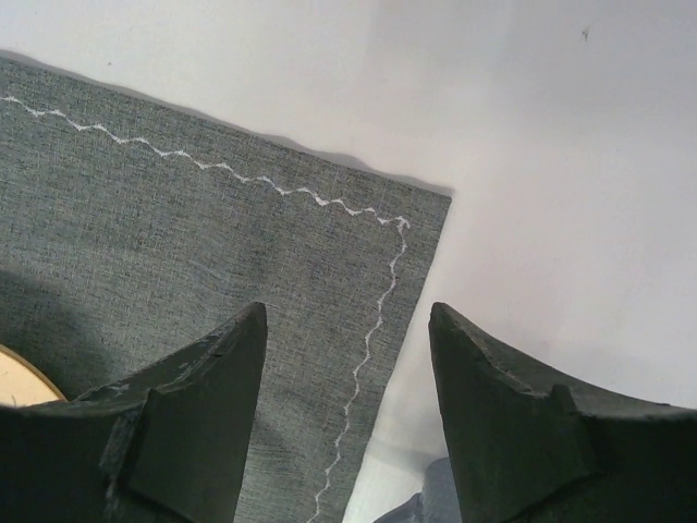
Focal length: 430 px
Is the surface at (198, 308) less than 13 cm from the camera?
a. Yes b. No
b. No
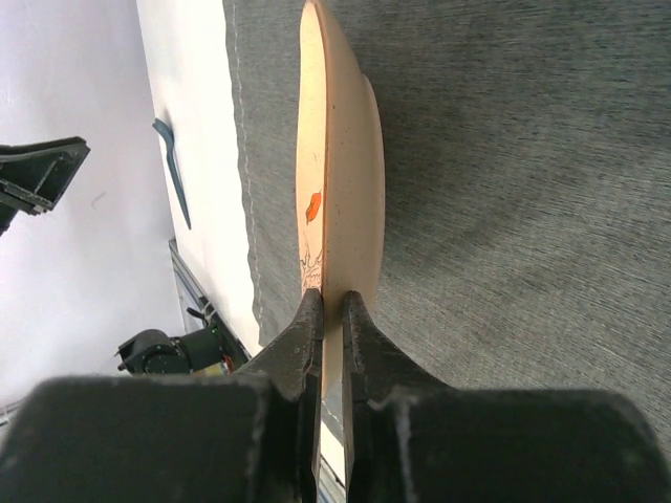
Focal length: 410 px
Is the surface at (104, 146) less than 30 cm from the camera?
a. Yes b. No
b. No
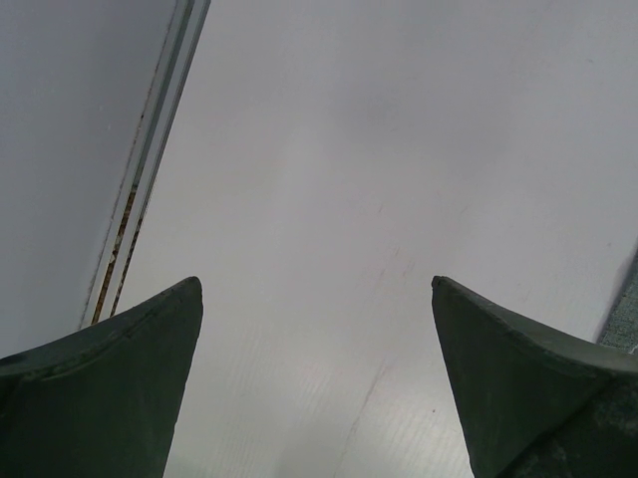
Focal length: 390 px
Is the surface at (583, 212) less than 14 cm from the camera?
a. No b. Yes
a. No
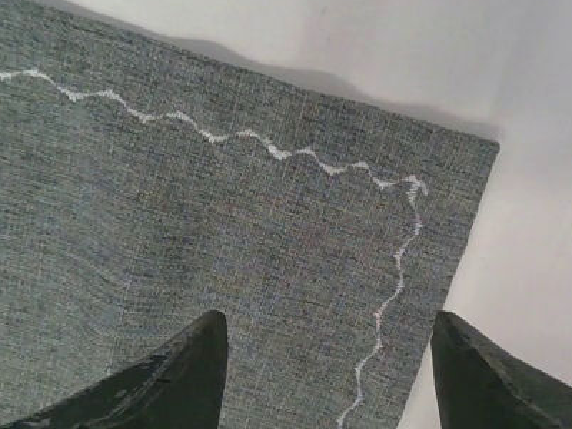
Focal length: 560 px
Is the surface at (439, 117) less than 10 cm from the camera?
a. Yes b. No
b. No
